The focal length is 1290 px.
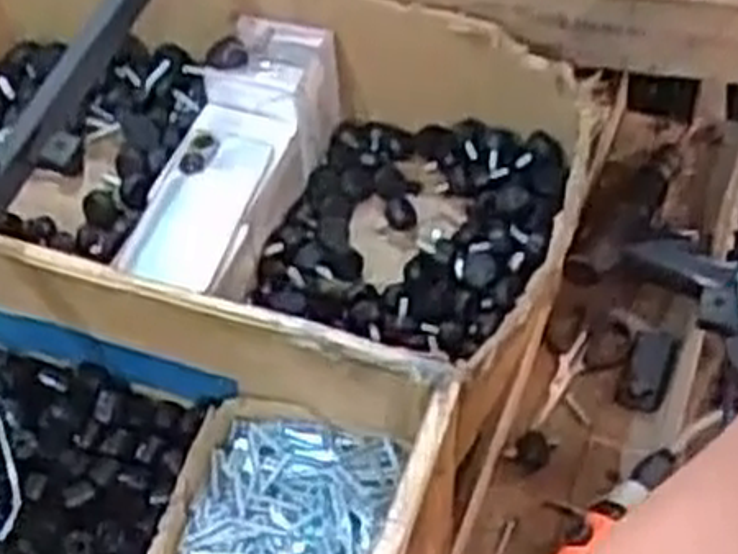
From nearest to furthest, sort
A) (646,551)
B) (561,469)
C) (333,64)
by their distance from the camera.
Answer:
(646,551) → (561,469) → (333,64)

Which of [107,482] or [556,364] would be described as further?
[556,364]

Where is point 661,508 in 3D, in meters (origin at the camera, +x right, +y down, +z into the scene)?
(0.101, 0.080, 0.442)

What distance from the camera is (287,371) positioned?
2.695 feet

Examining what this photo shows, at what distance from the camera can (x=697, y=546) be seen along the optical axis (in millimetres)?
429

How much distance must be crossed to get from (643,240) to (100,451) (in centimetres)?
45.7

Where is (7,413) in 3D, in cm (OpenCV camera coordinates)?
(-25.6, 9.7, 90.6)

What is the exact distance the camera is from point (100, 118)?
1.18 m

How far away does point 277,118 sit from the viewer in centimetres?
104.3

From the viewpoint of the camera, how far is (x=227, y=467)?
850mm

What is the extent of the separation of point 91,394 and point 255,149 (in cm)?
24.5

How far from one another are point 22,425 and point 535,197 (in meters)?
0.43

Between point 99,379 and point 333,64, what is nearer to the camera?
point 99,379

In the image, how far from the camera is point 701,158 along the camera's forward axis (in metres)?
1.17

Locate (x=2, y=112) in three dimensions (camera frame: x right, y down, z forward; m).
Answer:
(-0.335, -0.151, 1.175)

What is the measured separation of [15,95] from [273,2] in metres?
0.27

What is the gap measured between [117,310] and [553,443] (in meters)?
0.35

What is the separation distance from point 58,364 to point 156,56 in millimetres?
357

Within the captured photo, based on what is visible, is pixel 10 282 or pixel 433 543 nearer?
pixel 433 543

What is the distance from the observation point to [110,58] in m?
1.17

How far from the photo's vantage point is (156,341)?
86.4 cm

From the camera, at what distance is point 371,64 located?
1.13 m

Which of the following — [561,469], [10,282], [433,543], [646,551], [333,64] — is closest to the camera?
[646,551]
